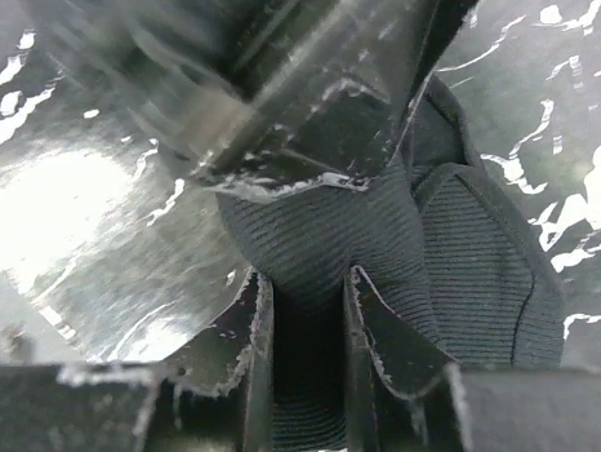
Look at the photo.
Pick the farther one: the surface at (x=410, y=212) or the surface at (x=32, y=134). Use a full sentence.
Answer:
Comparing the surface at (x=410, y=212) with the surface at (x=32, y=134), the object at greater depth is the surface at (x=32, y=134).
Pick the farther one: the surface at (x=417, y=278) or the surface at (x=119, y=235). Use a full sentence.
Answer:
Comparing the surface at (x=417, y=278) with the surface at (x=119, y=235), the object at greater depth is the surface at (x=119, y=235).
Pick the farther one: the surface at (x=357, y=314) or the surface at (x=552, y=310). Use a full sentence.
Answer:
Comparing the surface at (x=357, y=314) with the surface at (x=552, y=310), the object at greater depth is the surface at (x=552, y=310).
